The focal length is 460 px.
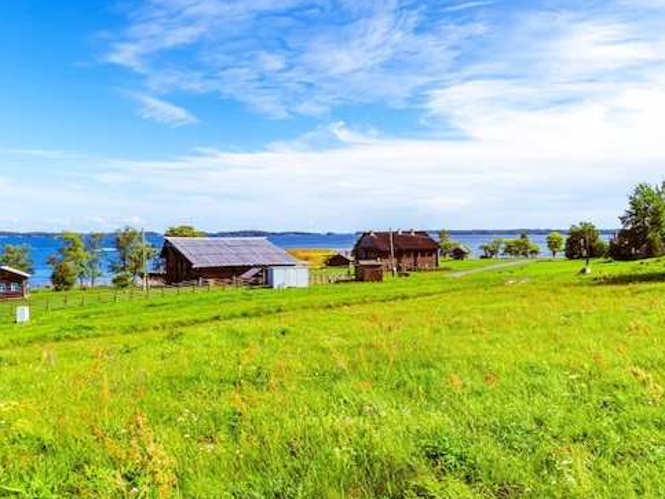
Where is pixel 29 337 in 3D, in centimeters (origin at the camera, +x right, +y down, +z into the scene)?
(-1717, 500, 2607)

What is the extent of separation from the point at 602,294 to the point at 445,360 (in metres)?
17.7

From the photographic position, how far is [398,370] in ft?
28.1

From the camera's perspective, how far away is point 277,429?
218 inches

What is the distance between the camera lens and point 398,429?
5.30 meters

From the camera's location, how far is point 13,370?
11122 mm

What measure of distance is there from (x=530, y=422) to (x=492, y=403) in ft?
2.43

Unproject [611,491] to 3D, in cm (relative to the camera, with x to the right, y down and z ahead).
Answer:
(242, 210, 384)

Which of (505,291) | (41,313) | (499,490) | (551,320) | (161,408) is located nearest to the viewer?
(499,490)

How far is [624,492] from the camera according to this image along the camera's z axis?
12.5ft

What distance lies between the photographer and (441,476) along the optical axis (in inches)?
168

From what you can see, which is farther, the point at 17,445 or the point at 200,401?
the point at 200,401

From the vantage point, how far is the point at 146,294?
5244cm

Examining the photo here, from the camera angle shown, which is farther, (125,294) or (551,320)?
(125,294)

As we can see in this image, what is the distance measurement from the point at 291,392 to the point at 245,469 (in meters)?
2.75

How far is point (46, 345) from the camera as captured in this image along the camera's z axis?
22575 mm

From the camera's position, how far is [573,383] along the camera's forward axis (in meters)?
6.77

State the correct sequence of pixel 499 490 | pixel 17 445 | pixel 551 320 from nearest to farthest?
pixel 499 490 < pixel 17 445 < pixel 551 320

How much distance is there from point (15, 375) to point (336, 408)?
8.03m

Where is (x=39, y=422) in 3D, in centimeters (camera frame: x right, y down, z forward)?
(-400, 237, 624)

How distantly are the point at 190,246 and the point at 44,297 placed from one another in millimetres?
19587

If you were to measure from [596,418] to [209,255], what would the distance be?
65.4m

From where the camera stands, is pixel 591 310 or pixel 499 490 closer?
pixel 499 490
